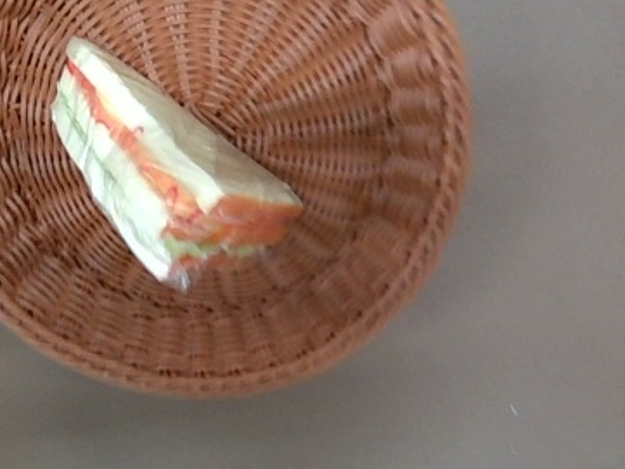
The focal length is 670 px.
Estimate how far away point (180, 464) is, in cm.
49.8
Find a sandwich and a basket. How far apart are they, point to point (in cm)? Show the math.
Sandwich: at (168, 165), depth ≈ 29.5 cm
Basket: at (412, 77), depth ≈ 35.3 cm
Gap across the image ≈ 13.1 cm
Depth gap = 35.3 - 29.5 = 5.8 cm
Distance = √(gap across the image² + depth gap²) = √(13.1² + 5.8²) = 14.3 cm
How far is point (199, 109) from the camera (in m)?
0.379
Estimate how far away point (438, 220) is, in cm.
36.4
